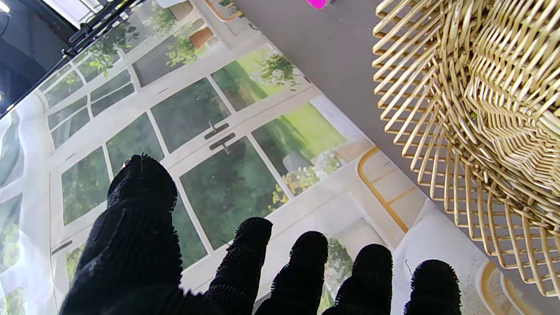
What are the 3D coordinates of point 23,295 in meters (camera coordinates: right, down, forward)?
(-0.634, 0.342, 0.624)

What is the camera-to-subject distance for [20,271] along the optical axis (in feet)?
2.159

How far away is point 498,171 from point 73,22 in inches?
163.10

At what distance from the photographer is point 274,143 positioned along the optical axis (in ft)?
2.255

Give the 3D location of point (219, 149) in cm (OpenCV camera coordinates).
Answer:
(-15.8, -2.0, 70.5)

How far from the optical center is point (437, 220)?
0.516m

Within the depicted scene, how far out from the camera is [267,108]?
75.5 centimetres

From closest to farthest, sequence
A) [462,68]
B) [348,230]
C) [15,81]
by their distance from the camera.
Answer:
[462,68] → [348,230] → [15,81]

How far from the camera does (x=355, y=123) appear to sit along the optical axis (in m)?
0.658

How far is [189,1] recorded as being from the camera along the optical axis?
1.090 metres

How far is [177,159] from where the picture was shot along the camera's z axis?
2.334ft

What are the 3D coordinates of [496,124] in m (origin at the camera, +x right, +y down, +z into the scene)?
(0.177, -0.027, 0.231)

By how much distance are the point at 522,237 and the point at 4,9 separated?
14.945 feet

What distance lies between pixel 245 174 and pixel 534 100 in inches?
21.15

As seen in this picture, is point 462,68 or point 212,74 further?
point 212,74

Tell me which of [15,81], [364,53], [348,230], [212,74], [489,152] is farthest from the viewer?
[15,81]

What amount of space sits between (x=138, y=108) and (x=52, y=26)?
12.114 feet

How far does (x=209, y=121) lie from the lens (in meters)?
0.760

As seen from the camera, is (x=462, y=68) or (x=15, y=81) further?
(x=15, y=81)

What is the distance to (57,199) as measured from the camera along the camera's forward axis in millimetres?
738

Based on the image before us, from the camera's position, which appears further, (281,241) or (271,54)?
(271,54)

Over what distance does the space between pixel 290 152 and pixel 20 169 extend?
0.882m

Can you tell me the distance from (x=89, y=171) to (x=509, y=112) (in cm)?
91.2
